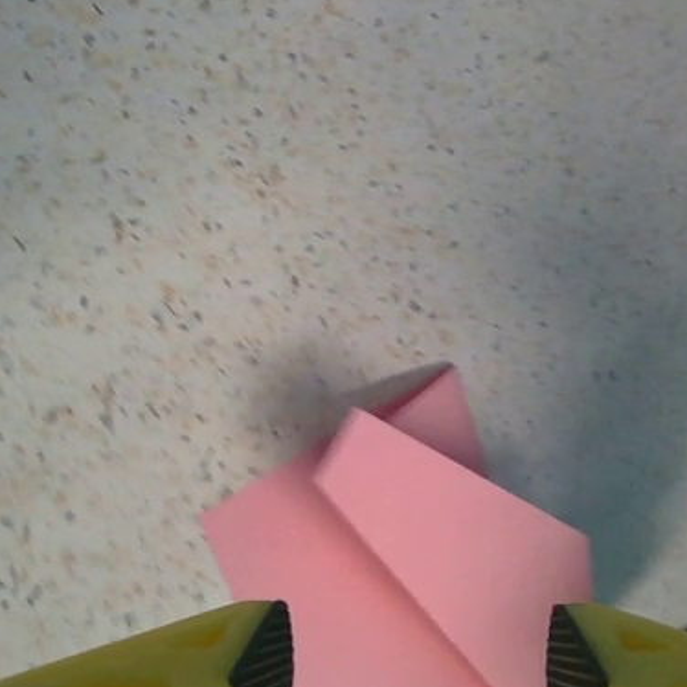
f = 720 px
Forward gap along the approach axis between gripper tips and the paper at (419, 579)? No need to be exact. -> Approximately 0.09 meters
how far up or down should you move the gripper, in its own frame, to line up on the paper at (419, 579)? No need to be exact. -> Down: 0.07 meters
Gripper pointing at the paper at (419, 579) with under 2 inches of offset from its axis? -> No
